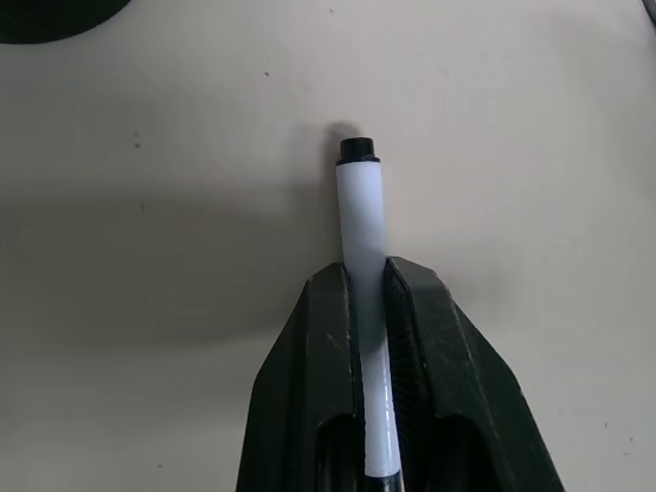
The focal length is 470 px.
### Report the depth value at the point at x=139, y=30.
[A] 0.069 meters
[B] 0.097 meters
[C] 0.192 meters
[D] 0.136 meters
B

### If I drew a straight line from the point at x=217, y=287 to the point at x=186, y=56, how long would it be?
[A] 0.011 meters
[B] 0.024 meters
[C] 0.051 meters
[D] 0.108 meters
C

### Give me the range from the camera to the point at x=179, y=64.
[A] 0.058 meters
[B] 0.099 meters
B

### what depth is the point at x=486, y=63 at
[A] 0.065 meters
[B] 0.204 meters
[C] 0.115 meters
C

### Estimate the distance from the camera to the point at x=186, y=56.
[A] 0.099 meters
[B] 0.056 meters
A

